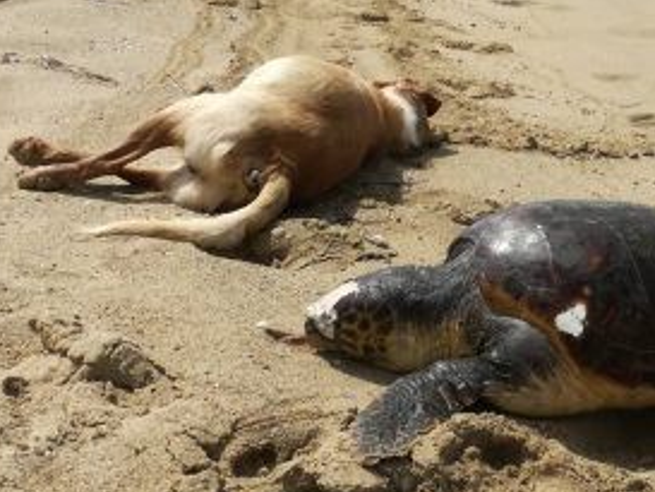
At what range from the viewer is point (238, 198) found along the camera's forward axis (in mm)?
4166

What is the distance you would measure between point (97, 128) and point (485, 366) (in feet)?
7.68

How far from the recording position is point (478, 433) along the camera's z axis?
2847mm

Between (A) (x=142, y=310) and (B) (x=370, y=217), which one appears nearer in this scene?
(A) (x=142, y=310)

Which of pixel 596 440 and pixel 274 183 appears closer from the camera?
pixel 596 440

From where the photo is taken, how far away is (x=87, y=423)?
111 inches

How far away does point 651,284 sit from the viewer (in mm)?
3062

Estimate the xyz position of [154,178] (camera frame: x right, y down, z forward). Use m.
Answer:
(-0.61, -0.24, 4.38)

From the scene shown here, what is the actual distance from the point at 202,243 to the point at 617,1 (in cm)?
415

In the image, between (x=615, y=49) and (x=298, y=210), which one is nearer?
(x=298, y=210)

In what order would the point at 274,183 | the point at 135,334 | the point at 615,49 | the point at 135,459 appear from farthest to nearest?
the point at 615,49 → the point at 274,183 → the point at 135,334 → the point at 135,459

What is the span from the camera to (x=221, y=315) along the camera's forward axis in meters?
3.40

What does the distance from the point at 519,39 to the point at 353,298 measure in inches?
139

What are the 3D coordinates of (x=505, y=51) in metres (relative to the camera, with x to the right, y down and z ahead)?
(0.88, -0.96, 6.23)

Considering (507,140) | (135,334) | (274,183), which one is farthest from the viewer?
(507,140)

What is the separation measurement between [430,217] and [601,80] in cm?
193

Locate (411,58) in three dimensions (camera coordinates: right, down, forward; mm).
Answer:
(399, -893, 5980)

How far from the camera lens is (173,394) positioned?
2.97m

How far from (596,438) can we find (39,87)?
3.07 meters

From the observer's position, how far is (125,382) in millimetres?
3003

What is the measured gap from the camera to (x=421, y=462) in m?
2.71

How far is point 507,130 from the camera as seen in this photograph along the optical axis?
16.5 feet

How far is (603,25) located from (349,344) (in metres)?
3.98
